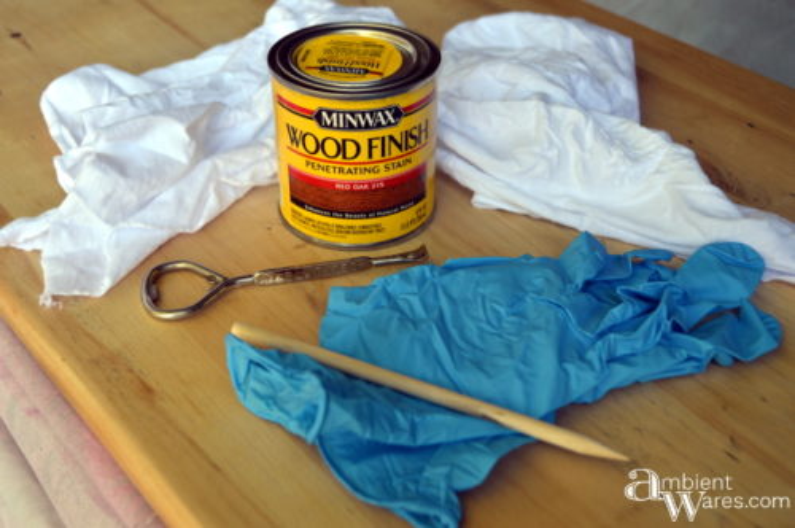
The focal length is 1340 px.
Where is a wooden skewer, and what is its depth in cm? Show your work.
Location: (430, 393)
Endpoints: (232, 326), (627, 460)
Apparent size = sqrt((627 - 232)^2 + (460 - 326)^2) = 417 px
Real size: about 15.6 cm
Distance from the camera = focal length * real size / apparent size = 1340 * 15.6 / 417 = 50.1 cm
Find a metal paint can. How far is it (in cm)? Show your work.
Location: (355, 131)
Endpoints: (352, 23), (358, 245)
Apparent size = sqrt((358 - 352)^2 + (245 - 23)^2) = 222 px
Real size: about 9.5 cm
Distance from the camera = focal length * real size / apparent size = 1340 * 9.5 / 222 = 57.3 cm
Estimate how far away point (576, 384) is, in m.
0.520
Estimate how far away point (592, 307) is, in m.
0.549
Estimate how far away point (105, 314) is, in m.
0.569
